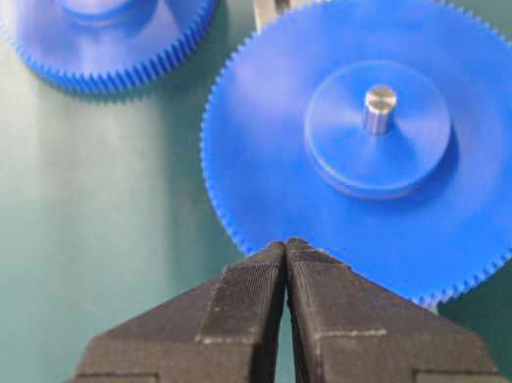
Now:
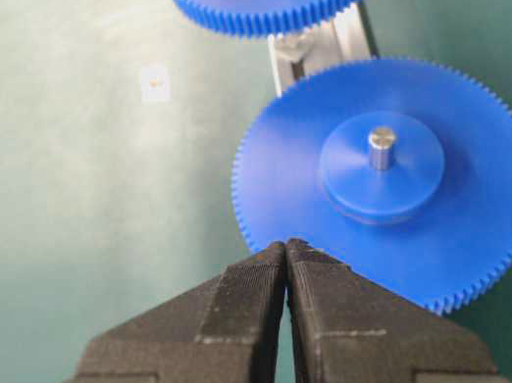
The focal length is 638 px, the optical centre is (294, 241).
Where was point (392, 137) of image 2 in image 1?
[393, 100]
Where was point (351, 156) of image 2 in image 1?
[342, 115]
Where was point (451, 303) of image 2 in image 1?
[450, 294]
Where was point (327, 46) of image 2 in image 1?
out of view
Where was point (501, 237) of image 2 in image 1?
[511, 220]
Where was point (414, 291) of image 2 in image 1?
[409, 280]
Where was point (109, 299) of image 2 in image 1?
[59, 264]
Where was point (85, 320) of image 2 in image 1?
[32, 288]
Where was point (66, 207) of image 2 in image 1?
[7, 152]
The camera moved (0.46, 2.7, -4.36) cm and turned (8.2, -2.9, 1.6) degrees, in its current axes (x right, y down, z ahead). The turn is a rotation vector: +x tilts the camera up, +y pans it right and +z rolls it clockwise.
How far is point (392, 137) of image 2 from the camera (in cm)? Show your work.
Match in image 1: (393, 100)
Lens distortion: small
Corrected for the turn = (393, 100) rotated by (-8.2, 2.9, -1.6) degrees = (421, 190)
Shift in y = 190 - 137 = 53 px
Pixels from centre = 190 - 241 = -51 px
Depth = (focal length * move down - pixels from centre * move ahead) / shift = (638 * 2.7 - (-51) * (-4.36)) / 53 = (1722.6 - 222.36) / 53 = 1500.24 / 53 = 28.3 cm
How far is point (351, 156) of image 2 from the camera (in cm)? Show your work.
Match in image 1: (342, 115)
Lens distortion: small
Corrected for the turn = (342, 115) rotated by (-8.2, 2.9, -1.6) degrees = (371, 206)
Shift in y = 206 - 156 = 50 px
Pixels from centre = 206 - 241 = -35 px
Depth = (focal length * move down - pixels from centre * move ahead) / shift = (638 * 2.7 - (-35) * (-4.36)) / 50 = (1722.6 - 152.6) / 50 = 1570 / 50 = 31.4 cm
